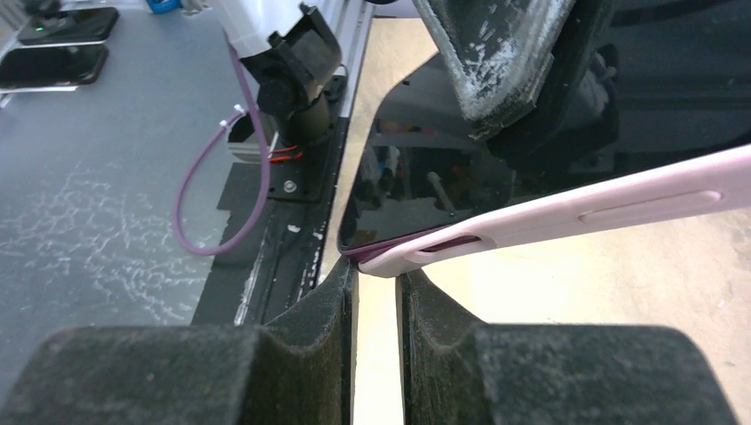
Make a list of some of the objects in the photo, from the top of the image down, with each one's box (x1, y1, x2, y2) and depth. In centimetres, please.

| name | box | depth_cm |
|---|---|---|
| black smartphone | [17, 7, 119, 46] | 61.5 |
| black smartphone | [0, 44, 108, 89] | 57.0 |

